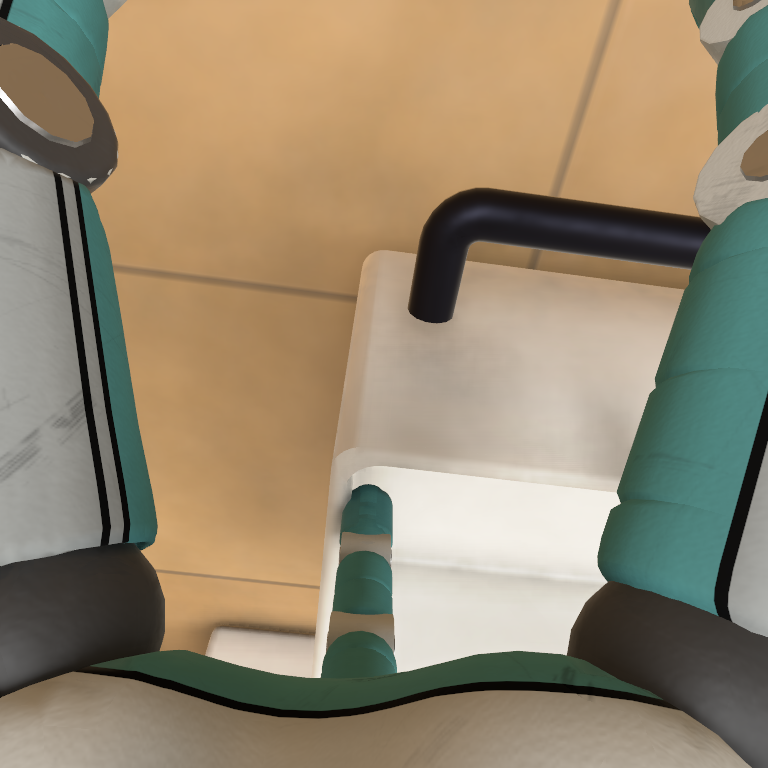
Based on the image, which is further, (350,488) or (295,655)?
(295,655)

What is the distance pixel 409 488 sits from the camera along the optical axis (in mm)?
413

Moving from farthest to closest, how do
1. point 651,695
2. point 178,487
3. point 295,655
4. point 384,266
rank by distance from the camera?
point 295,655 → point 178,487 → point 384,266 → point 651,695

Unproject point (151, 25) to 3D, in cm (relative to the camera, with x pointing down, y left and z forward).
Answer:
(-18.6, 12.1, 28.8)

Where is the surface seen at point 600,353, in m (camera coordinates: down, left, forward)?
(-0.013, -0.095, 0.244)

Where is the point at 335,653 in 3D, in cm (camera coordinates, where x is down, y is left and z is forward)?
(6.8, 1.2, 14.0)

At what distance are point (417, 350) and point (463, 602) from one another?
11.40 inches

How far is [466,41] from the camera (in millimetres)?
288

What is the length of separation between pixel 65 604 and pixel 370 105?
31.8 cm

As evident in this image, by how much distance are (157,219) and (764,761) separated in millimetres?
381

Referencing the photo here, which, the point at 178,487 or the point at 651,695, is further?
the point at 178,487

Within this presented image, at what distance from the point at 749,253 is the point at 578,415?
0.163 m

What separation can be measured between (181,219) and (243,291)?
0.196ft

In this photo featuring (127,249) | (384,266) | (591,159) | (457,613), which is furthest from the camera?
(457,613)

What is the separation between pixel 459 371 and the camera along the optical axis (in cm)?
22.0

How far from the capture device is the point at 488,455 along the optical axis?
18.4 cm

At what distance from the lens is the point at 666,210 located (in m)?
0.337

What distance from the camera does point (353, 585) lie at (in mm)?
162

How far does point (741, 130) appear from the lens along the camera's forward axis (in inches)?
2.37

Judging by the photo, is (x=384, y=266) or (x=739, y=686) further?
(x=384, y=266)

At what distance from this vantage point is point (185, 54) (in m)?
0.296

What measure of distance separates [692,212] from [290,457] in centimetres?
34.8

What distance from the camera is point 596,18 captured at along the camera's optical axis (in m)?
0.279
